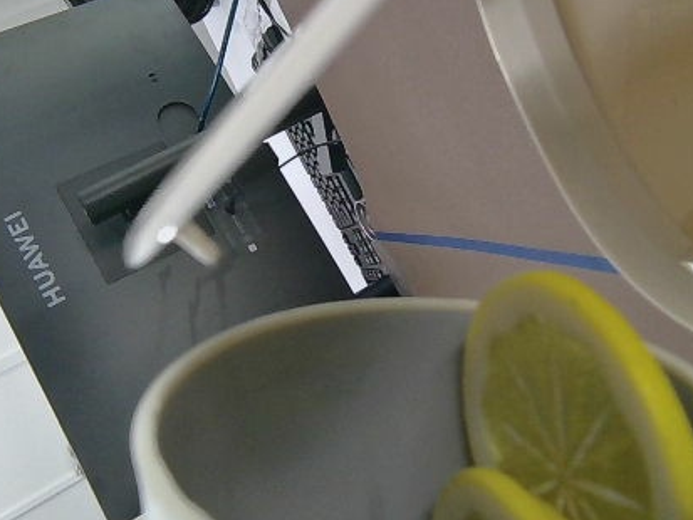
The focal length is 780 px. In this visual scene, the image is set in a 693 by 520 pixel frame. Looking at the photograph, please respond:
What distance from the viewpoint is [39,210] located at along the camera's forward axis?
795mm

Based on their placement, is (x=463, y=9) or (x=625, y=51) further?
(x=463, y=9)

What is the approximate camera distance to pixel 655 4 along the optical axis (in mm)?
195

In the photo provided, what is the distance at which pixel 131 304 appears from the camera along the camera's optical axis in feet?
2.568

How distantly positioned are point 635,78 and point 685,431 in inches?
4.46

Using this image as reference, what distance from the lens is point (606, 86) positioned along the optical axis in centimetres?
18.9

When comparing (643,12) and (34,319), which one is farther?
(34,319)

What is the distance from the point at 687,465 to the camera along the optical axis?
10.4cm

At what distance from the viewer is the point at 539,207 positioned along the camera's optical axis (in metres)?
0.480

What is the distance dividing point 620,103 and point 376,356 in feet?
0.303

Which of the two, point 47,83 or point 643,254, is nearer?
point 643,254

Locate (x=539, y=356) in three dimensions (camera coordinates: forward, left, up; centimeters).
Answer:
(12.9, -3.2, -1.6)

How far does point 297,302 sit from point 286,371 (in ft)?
2.203

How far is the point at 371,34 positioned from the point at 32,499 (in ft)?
7.741

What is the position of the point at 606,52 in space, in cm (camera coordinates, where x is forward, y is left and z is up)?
(18.9, -6.4, 5.1)

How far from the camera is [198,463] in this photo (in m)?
0.135

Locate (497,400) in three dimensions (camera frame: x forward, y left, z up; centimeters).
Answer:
(14.0, -2.7, -2.5)

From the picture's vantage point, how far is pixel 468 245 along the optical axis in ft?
1.954

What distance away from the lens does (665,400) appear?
4.25 inches

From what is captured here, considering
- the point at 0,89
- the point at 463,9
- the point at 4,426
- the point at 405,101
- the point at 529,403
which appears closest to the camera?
the point at 529,403

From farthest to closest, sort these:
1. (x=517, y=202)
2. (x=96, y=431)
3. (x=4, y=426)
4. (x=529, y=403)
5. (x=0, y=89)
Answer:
1. (x=4, y=426)
2. (x=0, y=89)
3. (x=96, y=431)
4. (x=517, y=202)
5. (x=529, y=403)

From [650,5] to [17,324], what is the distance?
2.309 feet

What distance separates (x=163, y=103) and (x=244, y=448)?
0.768 m
